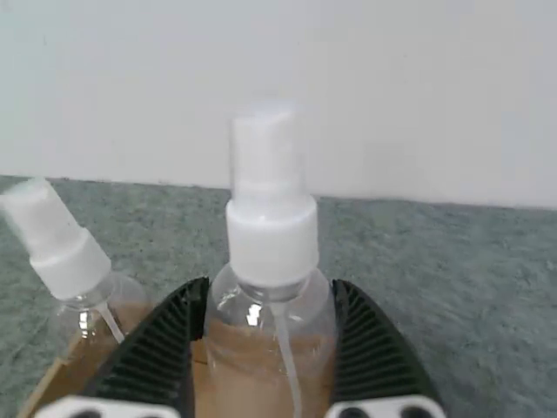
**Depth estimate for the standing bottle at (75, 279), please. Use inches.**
7.2

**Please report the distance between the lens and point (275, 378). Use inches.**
4.5

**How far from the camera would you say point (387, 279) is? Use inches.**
15.5

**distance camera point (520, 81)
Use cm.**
38.2

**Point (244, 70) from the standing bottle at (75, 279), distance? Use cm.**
28.1

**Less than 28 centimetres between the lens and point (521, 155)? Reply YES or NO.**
NO

